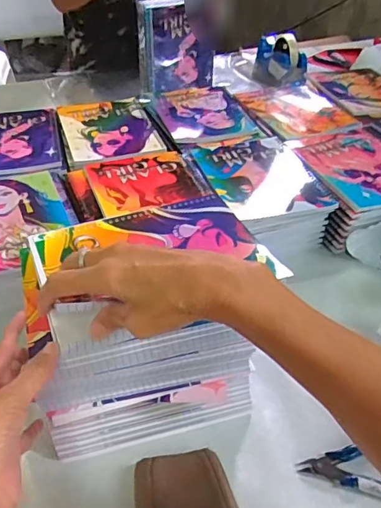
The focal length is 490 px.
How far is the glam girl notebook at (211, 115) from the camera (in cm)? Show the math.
Endpoints: (150, 99), (259, 132)
Actual size ≈ 20.1 cm
Apparent size = √((259 - 150)² + (132 - 99)²) = 114 px
Distance from the camera = focal length × actual size / apparent size = 490 × 20.1 / 114 = 86.4 cm
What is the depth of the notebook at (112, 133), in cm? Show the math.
Endpoints: (67, 161), (166, 141)
Actual size ≈ 17.1 cm
Apparent size = √((166 - 67)² + (161 - 141)²) = 101 px
Distance from the camera = focal length × actual size / apparent size = 490 × 17.1 / 101 = 83.0 cm
